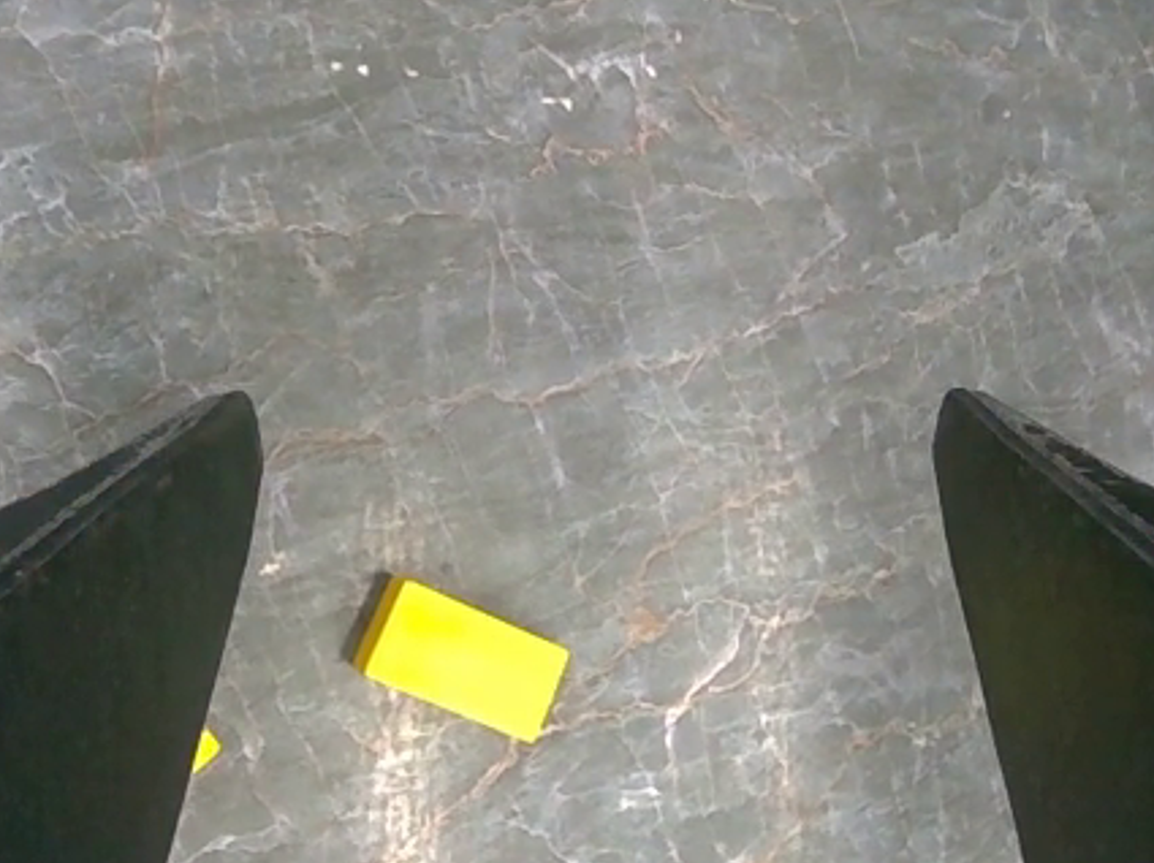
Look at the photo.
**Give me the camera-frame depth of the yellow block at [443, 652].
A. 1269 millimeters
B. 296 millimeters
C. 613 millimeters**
B

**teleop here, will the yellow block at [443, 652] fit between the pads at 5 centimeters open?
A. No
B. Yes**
B

